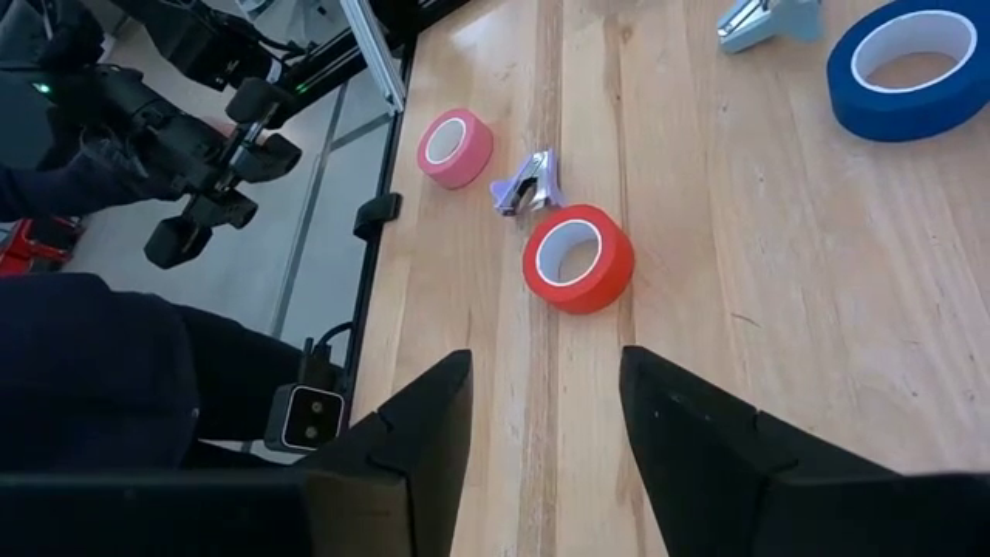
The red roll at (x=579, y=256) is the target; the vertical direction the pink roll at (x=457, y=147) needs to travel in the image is down.
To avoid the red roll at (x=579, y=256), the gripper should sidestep left.
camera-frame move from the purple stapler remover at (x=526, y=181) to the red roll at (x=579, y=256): 28 mm right, 53 mm down and 45 mm back
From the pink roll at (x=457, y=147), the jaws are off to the right as seen in the photo.
